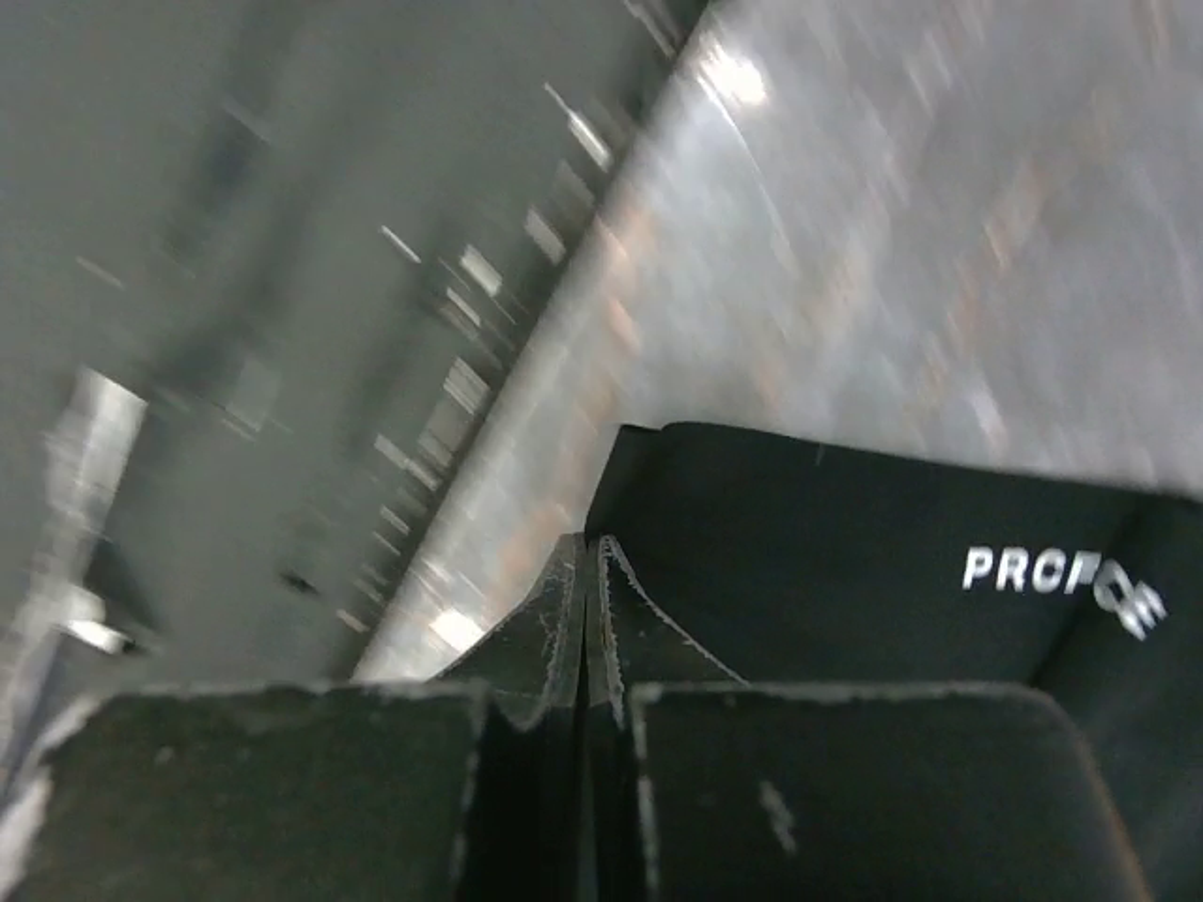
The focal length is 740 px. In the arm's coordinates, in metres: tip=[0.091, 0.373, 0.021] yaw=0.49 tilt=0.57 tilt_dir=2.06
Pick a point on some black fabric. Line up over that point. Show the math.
Black fabric: at (809, 562)
Where the gripper would land: (588, 534)
Gap right in the image: about 0.046 m
Gap up in the image: about -0.004 m
Image right, in the arm's axes = (cos(yaw), sin(yaw)) = (cos(0.49), sin(0.49)) = (0.882, 0.471)
Image up, in the arm's axes = (-sin(yaw), cos(yaw)) = (-0.471, 0.882)
Move = gap right * image right + gap up * image up = 0.046 * (0.882, 0.471) + (-0.004) * (-0.471, 0.882) = (0.042, 0.018) m
Goal = tip + move = (0.091, 0.373) + (0.042, 0.018) = (0.133, 0.391) m
Distance to move = sqrt(0.042^2 + 0.018^2) = 0.046 m
Lined up before the move (within 0.02 m)? 0.046 >= 0.02, so no
